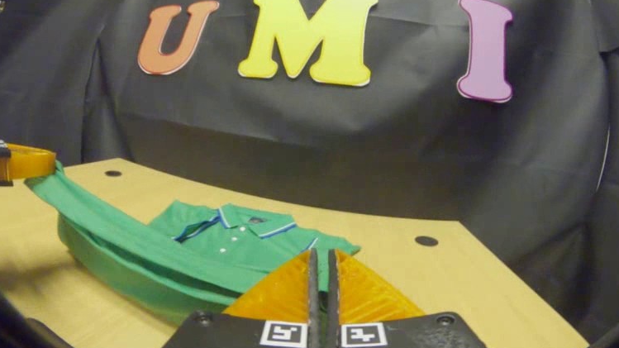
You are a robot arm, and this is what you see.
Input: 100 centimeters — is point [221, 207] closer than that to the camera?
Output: Yes
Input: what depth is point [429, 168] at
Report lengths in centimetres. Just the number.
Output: 57.3
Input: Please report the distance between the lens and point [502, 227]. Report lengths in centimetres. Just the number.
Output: 54.1
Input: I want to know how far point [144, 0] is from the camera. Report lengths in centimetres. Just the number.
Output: 64.5
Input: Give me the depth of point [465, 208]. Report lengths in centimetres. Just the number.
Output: 58.7
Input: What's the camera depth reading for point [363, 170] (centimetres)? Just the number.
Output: 61.2
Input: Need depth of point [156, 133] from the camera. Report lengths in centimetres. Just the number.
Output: 69.8
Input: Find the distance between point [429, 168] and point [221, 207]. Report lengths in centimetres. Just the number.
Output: 48.2
